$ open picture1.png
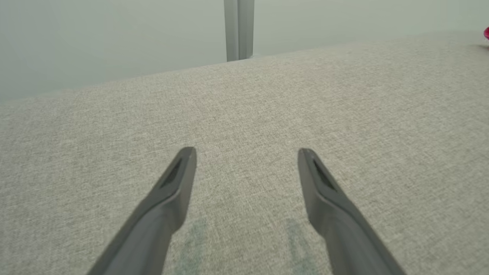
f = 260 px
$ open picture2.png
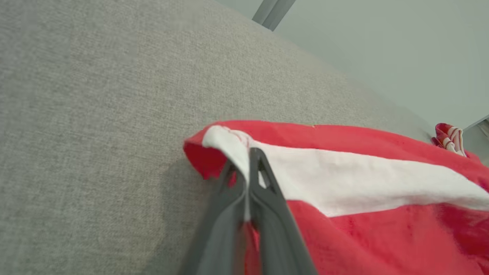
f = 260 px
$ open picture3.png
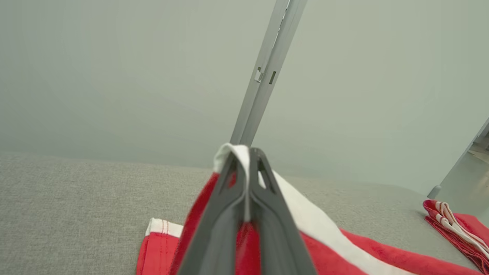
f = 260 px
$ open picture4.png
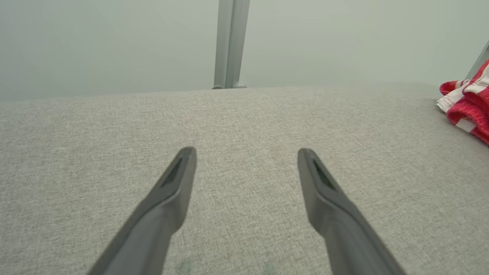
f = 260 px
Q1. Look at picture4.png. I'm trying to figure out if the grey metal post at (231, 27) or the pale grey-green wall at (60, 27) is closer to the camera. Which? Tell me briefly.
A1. The pale grey-green wall, by the look of it.

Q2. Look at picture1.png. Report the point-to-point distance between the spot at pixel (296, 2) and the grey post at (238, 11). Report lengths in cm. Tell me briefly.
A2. Roughly 14.8 centimeters.

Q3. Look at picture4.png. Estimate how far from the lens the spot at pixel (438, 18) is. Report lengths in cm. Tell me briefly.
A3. It's roughly 80.2 centimeters from the lens.

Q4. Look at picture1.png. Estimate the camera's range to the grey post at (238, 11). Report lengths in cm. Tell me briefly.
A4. I'd estimate 57.5 centimeters.

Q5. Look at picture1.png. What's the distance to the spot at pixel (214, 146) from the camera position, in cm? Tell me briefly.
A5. That's 17.4 centimeters.

